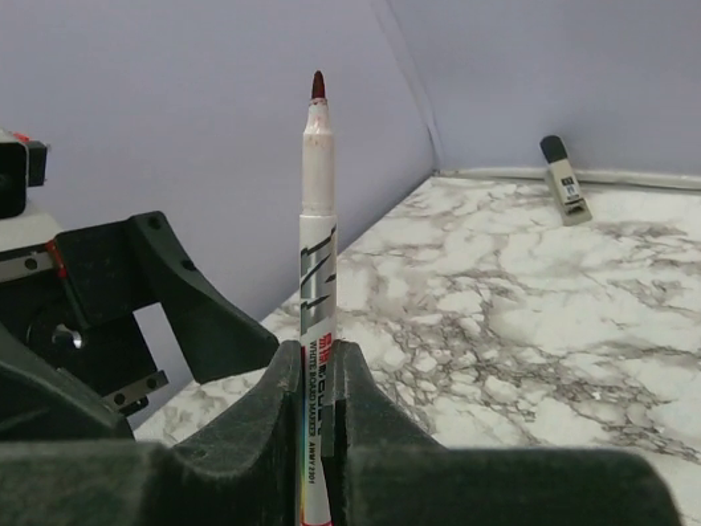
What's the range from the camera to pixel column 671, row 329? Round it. Approx. 0.46 m.
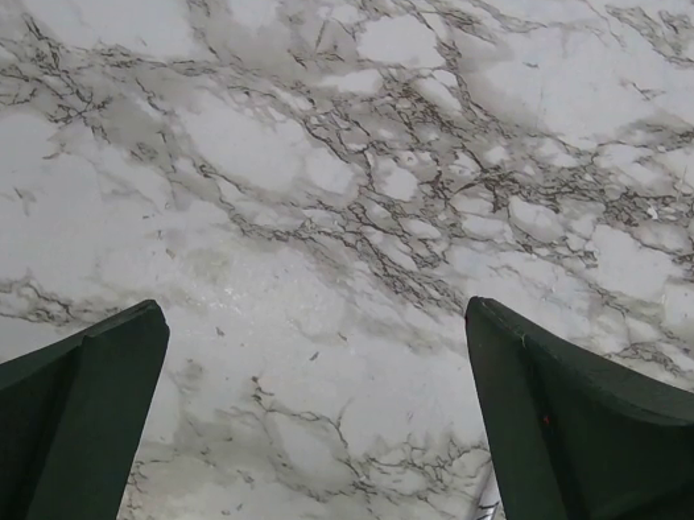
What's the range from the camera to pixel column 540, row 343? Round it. Approx. 0.11 m.
